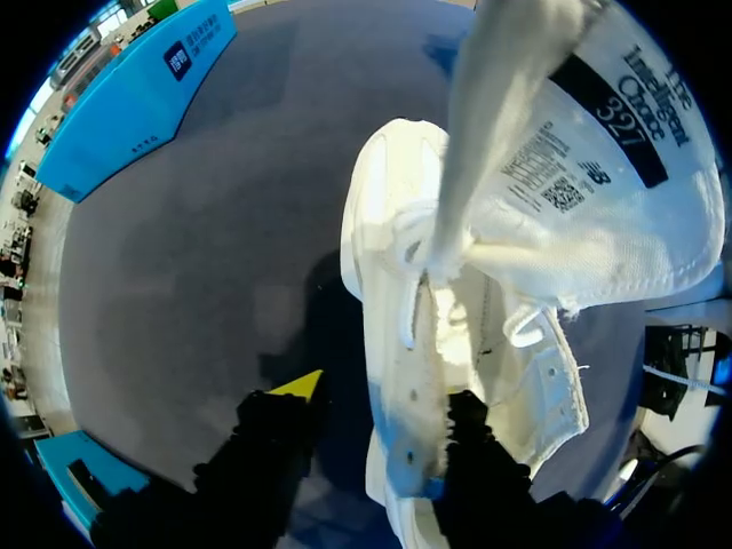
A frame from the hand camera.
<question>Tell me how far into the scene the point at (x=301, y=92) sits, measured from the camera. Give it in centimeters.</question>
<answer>~19.9 cm</answer>
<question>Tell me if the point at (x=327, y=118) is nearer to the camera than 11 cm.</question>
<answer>No</answer>
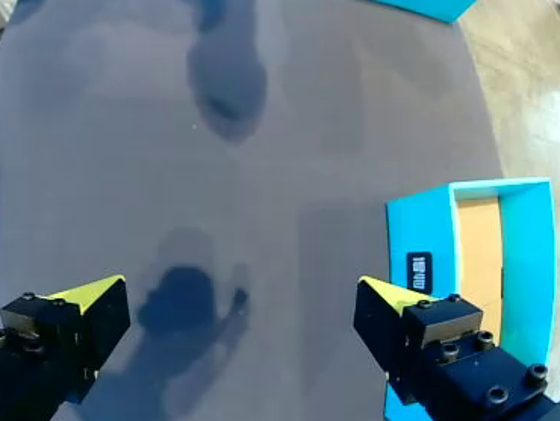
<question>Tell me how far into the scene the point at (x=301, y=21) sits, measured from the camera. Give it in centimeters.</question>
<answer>~47.4 cm</answer>
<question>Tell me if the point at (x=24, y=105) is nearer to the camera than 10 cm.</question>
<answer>No</answer>
